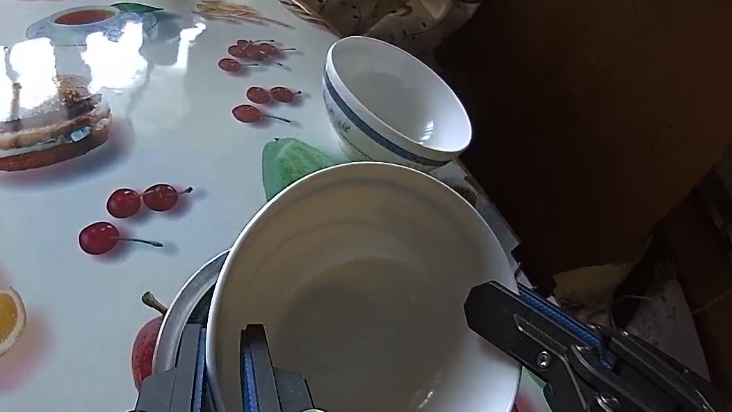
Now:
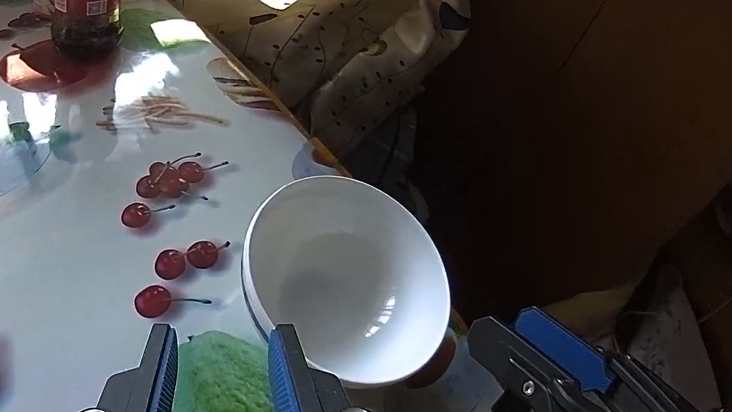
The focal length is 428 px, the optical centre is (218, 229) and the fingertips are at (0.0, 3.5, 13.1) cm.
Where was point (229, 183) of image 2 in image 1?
[298, 59]
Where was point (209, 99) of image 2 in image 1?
[278, 12]
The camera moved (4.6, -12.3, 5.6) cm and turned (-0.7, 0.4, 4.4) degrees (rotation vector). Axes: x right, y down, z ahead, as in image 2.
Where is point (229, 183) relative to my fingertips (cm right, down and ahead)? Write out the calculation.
Same point in image 1: (298, 59)
Lens distortion: too large to triangulate
Depth by eye ≈ 28.6 cm
Right of the camera = (x − centre x) × depth / focal length = (229 − 218) × 28.6 / 428 = 0.7 cm
Down from the camera = (y − centre y) × depth / focal length = (183 − 229) × 28.6 / 428 = -3.1 cm
Offset = (right, down, depth) − fingertips = (0.7, -3.1, 28.6) − (0.0, 3.5, 13.1) = (0.7, -6.6, 15.5) cm
Is that point where the fingertips would close? no
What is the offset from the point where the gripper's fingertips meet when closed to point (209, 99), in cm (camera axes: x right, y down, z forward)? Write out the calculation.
Same point in image 1: (278, 12)
Lens distortion: too large to triangulate
Depth by eye ≈ 33.1 cm
Right of the camera ≈ -0.7 cm
Down from the camera ≈ -10.4 cm
Offset = (right, down, depth) − fingertips = (-0.7, -10.4, 33.1) − (0.0, 3.5, 13.1) = (-0.7, -13.9, 20.0) cm
Is that point where the fingertips would close? no
